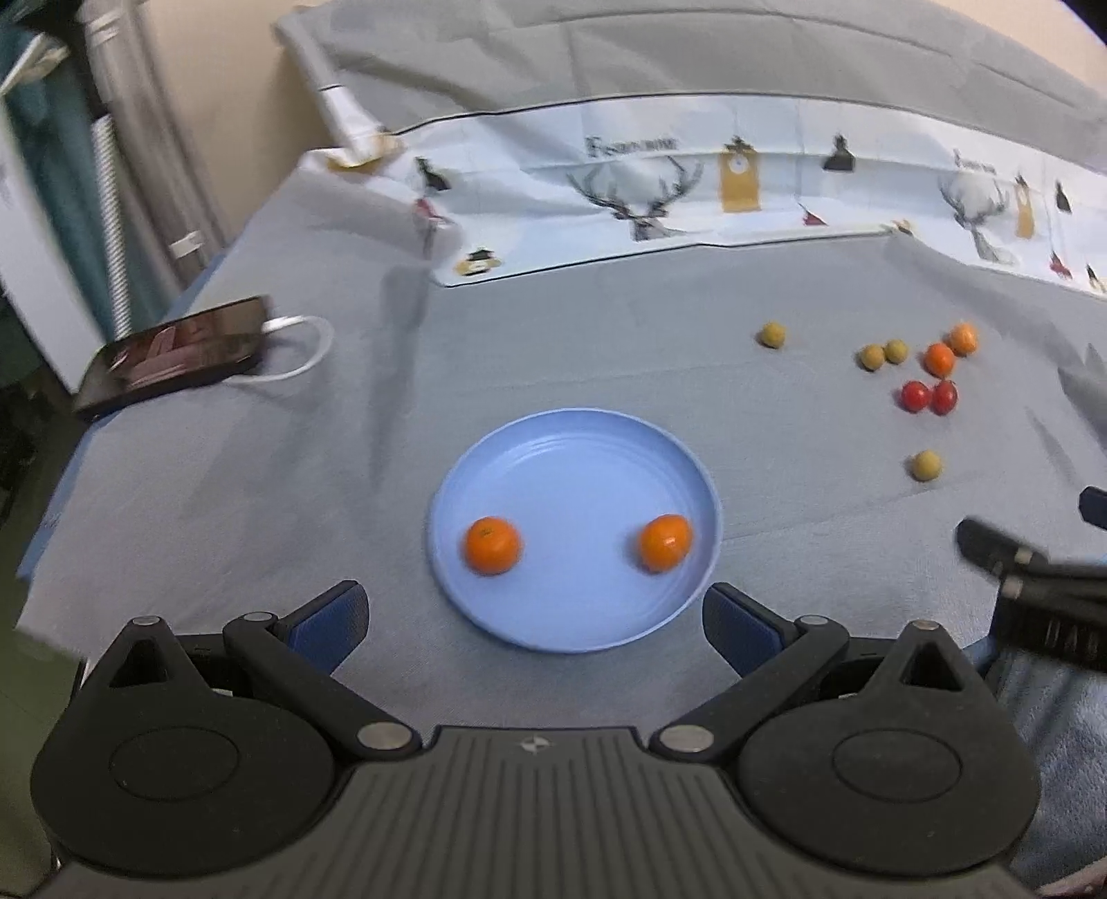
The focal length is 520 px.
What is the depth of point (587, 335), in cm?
52.0
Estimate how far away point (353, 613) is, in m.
0.128
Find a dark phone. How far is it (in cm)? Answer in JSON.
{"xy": [173, 360], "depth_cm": 27.6}
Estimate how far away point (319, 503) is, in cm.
30.9
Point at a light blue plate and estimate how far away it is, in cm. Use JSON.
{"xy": [573, 456], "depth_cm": 40.4}
